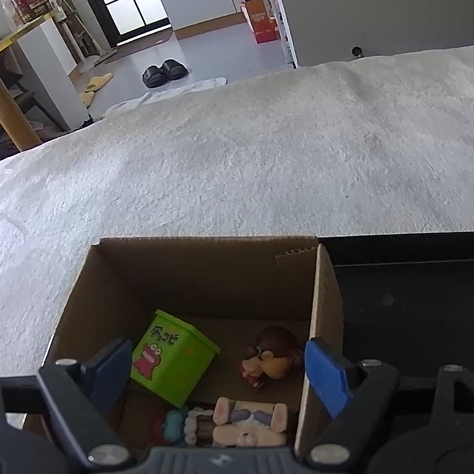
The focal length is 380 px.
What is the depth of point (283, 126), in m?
0.476
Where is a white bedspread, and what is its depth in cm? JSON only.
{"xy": [462, 139], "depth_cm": 35.1}
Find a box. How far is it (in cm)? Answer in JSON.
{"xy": [265, 29], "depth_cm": 181.0}
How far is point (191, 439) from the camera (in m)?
0.224
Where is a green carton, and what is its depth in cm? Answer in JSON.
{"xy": [172, 356], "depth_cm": 22.6}
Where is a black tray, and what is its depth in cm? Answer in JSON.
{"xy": [471, 299], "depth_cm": 23.6}
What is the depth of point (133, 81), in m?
2.087
